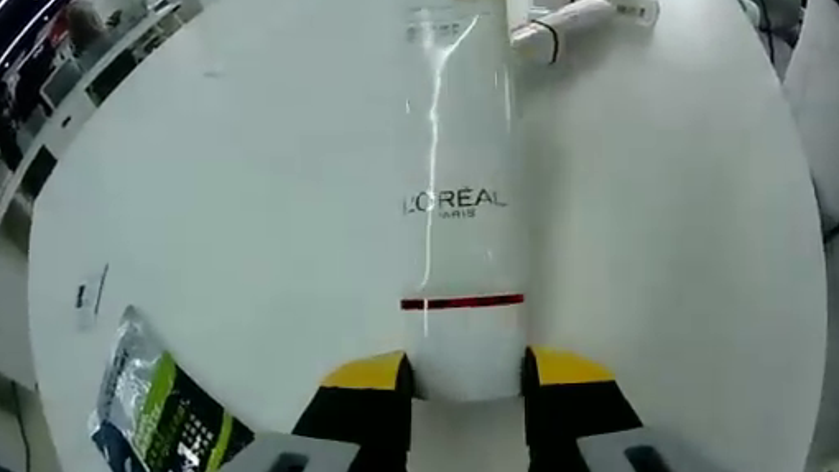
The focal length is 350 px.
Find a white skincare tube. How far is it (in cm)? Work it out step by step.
Position in the image: (461, 209)
Opposite edges: (399, 195), (516, 191)
Size in the image = sqrt((516 - 399)^2 + (195 - 191)^2) = 117 px
Real size ≈ 4.1 cm
Depth = focal length * real size / size in the image = 350 * 4.1 / 117 = 12.3 cm
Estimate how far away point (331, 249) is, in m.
0.162
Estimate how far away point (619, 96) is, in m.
0.205
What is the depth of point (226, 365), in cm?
12.6
